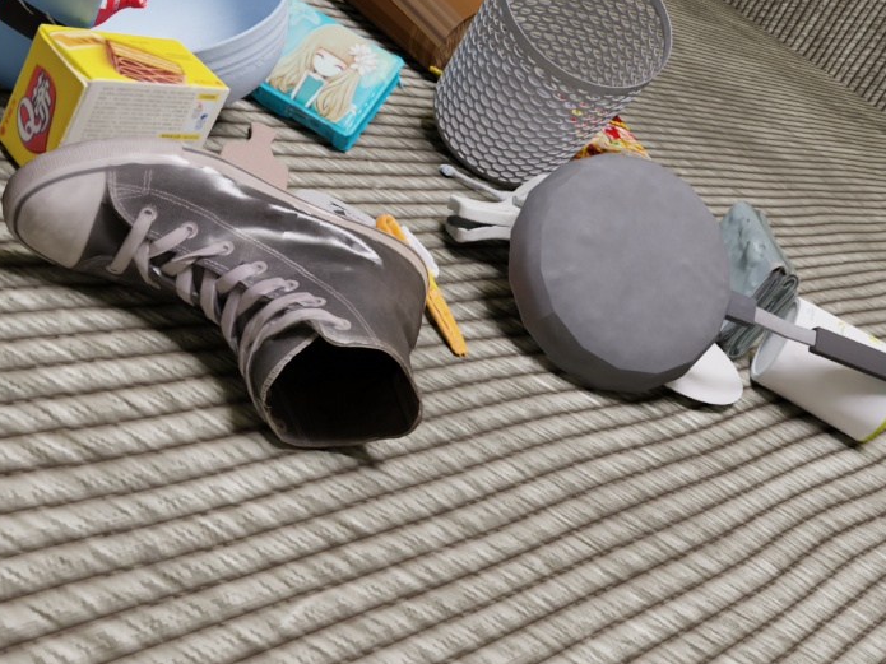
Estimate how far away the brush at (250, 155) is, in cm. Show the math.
Edges: (223, 145), (288, 179)
Physical size parallel to the image plane ≈ 5.4 cm
Size in the image = sqrt((288 - 223)^2 + (179 - 145)^2) = 73 px
Focal length ≈ 1170 px
Depth = focal length * physical size / size in the image = 1170 * 5.4 / 73 = 86.5 cm
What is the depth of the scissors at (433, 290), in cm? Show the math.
Edges: (383, 213), (467, 354)
Physical size parallel to the image plane ≈ 11.3 cm
Size in the image = sqrt((467 - 383)^2 + (354 - 213)^2) = 164 px
Depth = focal length * physical size / size in the image = 1170 * 11.3 / 164 = 80.6 cm
